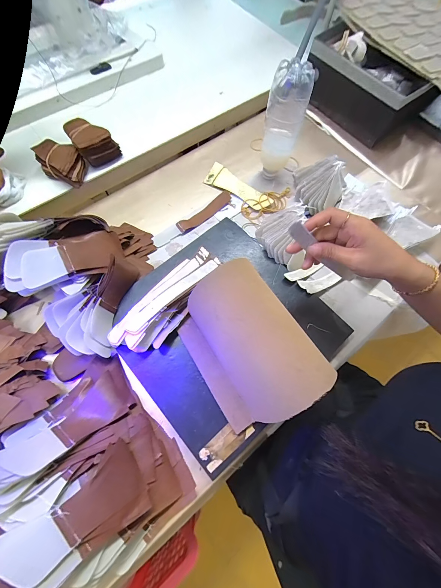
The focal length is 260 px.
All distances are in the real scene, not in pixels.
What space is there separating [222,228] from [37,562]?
0.490 meters

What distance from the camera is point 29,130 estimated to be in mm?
492

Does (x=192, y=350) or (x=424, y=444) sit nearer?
(x=424, y=444)

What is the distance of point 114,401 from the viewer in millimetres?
365

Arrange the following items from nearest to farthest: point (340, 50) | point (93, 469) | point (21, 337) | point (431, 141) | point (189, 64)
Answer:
point (93, 469) < point (21, 337) < point (340, 50) < point (431, 141) < point (189, 64)

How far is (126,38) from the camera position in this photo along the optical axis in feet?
2.068

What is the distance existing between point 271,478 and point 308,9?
1.192 metres

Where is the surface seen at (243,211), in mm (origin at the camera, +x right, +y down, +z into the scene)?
(46, -168, 522)

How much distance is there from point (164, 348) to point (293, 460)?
25.7cm

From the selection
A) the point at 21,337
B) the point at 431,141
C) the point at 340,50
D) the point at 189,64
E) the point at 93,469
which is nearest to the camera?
the point at 93,469

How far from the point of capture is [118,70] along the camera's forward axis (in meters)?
0.573

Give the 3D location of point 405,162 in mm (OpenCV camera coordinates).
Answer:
(431, -306, 598)

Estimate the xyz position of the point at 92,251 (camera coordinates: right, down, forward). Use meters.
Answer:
(-0.205, -0.068, 0.409)

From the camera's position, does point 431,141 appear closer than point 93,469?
No

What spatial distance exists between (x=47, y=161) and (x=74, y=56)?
31.6 centimetres

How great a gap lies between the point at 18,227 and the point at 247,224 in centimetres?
37.5

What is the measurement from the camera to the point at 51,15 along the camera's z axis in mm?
546

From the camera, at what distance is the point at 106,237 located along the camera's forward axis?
1.385ft

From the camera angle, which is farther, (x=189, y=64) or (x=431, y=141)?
(x=189, y=64)

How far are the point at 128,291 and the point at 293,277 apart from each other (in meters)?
0.284

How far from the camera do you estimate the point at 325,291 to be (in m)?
0.461

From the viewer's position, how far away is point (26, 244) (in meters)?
0.355

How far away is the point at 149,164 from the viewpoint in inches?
22.14
